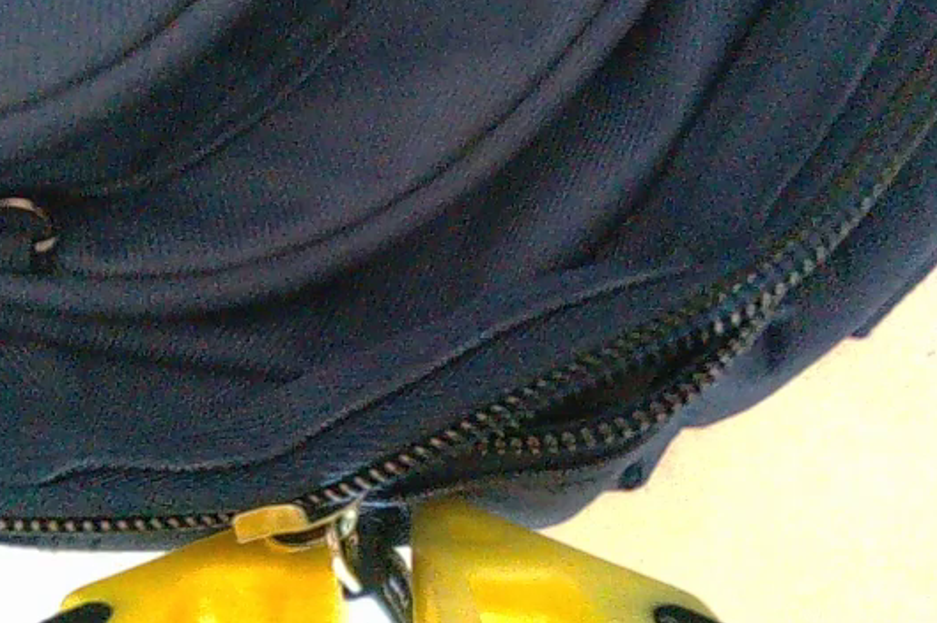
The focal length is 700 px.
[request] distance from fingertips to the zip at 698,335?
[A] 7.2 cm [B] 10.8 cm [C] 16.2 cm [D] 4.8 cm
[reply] [D]
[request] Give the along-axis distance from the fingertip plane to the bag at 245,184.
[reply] 1.7 cm
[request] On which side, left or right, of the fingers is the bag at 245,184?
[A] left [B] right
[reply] [A]
